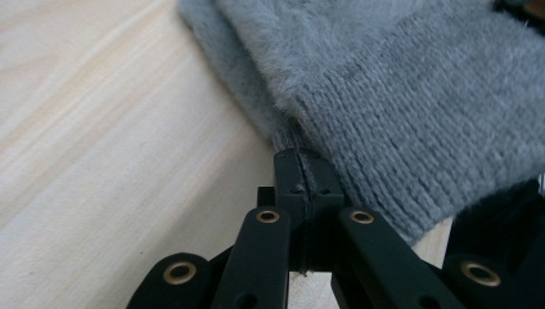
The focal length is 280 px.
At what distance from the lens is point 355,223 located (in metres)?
0.070

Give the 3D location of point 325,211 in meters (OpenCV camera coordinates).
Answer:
(0.016, 0.017, 0.080)

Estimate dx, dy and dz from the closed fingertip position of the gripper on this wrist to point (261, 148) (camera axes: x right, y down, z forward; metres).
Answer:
(-0.016, -0.010, 0.043)

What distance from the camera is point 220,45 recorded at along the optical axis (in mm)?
166

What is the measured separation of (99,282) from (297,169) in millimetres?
95

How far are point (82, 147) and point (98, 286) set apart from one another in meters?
0.063

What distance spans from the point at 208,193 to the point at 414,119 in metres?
0.097

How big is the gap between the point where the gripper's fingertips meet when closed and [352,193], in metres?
0.027

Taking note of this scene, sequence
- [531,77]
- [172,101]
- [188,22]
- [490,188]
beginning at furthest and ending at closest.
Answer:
[188,22] → [172,101] → [531,77] → [490,188]

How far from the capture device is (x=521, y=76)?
0.113 m

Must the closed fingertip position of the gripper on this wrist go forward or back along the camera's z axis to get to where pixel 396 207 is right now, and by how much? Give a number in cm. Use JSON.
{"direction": "back", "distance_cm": 2.6}

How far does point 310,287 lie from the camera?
133mm

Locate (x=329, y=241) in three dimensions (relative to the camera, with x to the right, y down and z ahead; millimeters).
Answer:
(17, 25, 81)

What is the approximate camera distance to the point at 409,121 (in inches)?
3.79

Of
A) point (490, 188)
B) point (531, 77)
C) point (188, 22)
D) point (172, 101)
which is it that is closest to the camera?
point (490, 188)

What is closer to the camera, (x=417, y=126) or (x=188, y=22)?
(x=417, y=126)

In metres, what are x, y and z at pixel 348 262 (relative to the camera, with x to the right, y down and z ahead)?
(0.019, 0.026, 0.067)

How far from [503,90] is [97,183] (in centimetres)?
17.5

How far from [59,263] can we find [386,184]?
13.0cm

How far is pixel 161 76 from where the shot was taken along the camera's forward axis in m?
0.157

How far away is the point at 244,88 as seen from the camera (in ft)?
0.524

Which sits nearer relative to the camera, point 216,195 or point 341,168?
point 341,168

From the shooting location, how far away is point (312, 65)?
0.400 feet

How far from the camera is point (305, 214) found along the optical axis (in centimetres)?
8.0

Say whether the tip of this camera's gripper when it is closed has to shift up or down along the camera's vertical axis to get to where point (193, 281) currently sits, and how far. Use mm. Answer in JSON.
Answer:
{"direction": "down", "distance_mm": 18}

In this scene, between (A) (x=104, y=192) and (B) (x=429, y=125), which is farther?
(A) (x=104, y=192)

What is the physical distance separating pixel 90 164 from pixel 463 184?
0.151 metres
